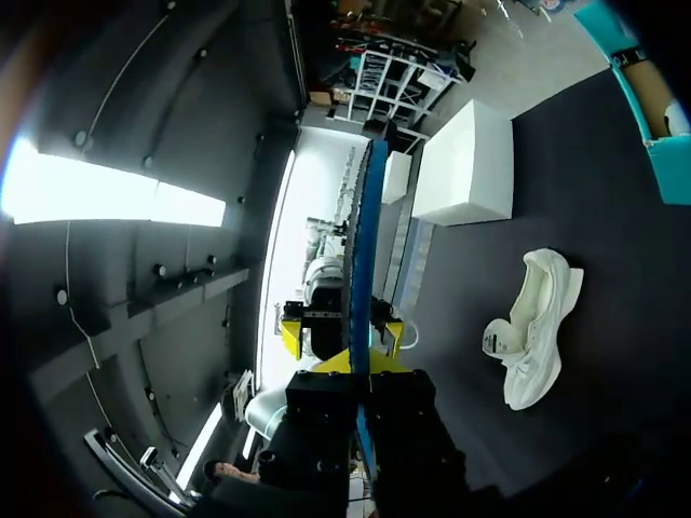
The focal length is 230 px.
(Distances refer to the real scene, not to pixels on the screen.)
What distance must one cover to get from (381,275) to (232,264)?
4092 millimetres

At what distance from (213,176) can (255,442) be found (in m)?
6.37

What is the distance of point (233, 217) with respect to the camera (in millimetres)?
4128

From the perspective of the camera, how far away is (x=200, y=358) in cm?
331.5

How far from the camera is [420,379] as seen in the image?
0.267ft

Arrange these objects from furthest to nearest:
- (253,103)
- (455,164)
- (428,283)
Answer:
(253,103), (428,283), (455,164)

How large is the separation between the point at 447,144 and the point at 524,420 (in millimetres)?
729

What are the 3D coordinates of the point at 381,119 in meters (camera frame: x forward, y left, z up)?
(4.133, -0.422, 3.143)

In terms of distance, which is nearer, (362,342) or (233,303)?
(362,342)

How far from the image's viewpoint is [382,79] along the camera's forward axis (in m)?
2.62

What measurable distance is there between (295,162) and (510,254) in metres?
5.01

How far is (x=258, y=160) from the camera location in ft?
14.21

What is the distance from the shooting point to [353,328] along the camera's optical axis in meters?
0.09

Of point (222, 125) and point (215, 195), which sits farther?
point (215, 195)

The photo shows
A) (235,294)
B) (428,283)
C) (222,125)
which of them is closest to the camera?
(428,283)

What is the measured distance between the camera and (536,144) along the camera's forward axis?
364 millimetres

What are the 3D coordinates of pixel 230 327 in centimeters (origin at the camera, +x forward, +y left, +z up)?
(472.0, 319.8, -150.6)

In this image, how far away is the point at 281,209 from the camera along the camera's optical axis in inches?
182.22

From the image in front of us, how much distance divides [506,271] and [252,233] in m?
5.03

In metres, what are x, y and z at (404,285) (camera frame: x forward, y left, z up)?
(1.188, -0.225, -0.105)

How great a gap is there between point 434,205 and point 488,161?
0.22m

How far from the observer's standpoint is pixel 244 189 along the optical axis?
4276mm
